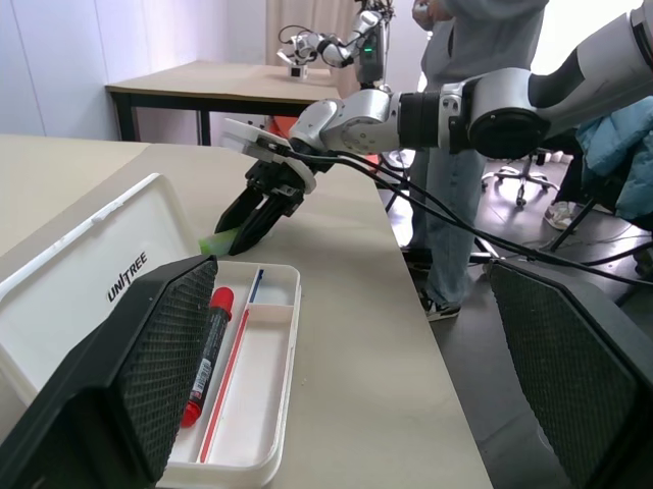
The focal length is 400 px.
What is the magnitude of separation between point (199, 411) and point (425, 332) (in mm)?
173

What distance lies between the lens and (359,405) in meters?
0.240

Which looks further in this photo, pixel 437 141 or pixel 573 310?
pixel 437 141

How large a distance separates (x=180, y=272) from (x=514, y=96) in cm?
34.3

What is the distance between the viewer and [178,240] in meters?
0.333

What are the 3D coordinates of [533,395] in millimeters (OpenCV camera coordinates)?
(43, 31, 81)

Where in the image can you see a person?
[459,153]

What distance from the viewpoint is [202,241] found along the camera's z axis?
0.394m

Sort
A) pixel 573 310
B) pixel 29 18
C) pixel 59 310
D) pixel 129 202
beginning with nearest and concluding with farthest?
pixel 573 310
pixel 59 310
pixel 129 202
pixel 29 18

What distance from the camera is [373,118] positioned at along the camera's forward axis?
0.393 m

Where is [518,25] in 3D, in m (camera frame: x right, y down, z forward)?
(0.494, -0.566, 1.009)

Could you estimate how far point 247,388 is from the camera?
24.4 centimetres

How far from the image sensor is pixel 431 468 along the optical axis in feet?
0.676

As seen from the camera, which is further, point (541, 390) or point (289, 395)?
point (289, 395)

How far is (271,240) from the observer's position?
423 mm

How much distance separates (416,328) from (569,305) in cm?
24.9

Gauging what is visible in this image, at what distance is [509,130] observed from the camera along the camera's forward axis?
345mm

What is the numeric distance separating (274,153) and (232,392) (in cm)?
23.6
